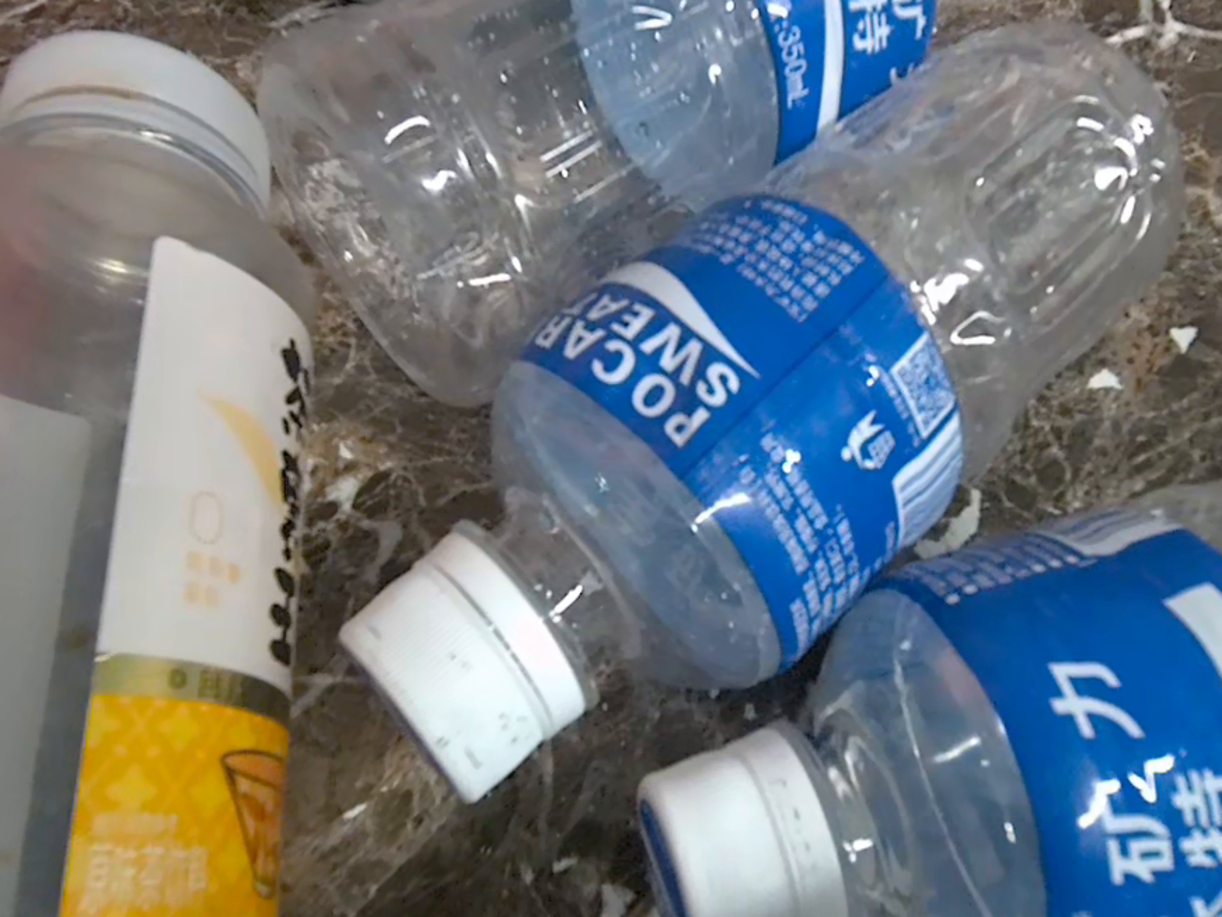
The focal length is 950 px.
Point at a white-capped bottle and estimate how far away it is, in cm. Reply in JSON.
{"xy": [746, 422], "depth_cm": 12.7}
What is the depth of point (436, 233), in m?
0.143
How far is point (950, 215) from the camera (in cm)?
14.9
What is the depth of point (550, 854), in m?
0.160
